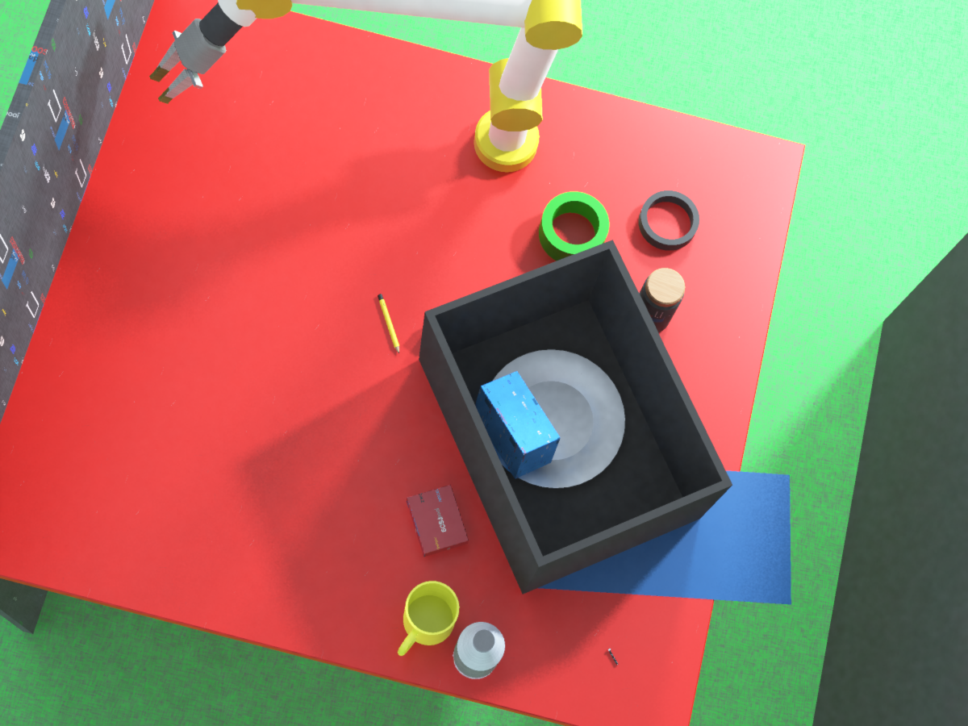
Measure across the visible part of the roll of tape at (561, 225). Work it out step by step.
Physical size ≈ 11.5 cm
Edge pixels: (539, 235), (604, 209)
Size in pixels = √((604 − 539)² + (235 − 209)²) = 70 px
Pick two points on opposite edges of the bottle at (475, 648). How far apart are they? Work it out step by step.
Physical size ≈ 6.3 cm
Edge pixels: (458, 640), (499, 660)
Size in pixels = √((499 − 458)² + (660 − 640)²) = 46 px
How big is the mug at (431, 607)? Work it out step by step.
Physical size ≈ 9.1 cm
Edge pixels: (426, 644), (436, 581)
Size in pixels = √((436 − 426)² + (644 − 581)²) = 64 px
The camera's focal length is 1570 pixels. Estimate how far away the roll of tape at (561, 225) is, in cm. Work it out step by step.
Distance = focal length × physical size ÷ size in pixels = 1570 × 11.5 ÷ 70 = 257.9 cm
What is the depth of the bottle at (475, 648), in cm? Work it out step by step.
Distance = focal length × physical size ÷ size in pixels = 1570 × 6.3 ÷ 46 = 215.0 cm
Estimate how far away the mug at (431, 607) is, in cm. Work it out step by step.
Distance = focal length × physical size ÷ size in pixels = 1570 × 9.1 ÷ 64 = 223.2 cm
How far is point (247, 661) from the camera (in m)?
2.933
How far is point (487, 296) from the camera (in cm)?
227.0
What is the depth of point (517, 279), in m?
2.276
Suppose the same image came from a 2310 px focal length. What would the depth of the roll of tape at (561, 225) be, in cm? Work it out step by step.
Distance = focal length × physical size ÷ size in pixels = 2310 × 11.5 ÷ 70 = 379.5 cm
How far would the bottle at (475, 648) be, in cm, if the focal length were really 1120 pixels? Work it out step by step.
Distance = focal length × physical size ÷ size in pixels = 1120 × 6.3 ÷ 46 = 153.4 cm
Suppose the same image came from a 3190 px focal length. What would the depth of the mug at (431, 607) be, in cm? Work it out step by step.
Distance = focal length × physical size ÷ size in pixels = 3190 × 9.1 ÷ 64 = 453.6 cm
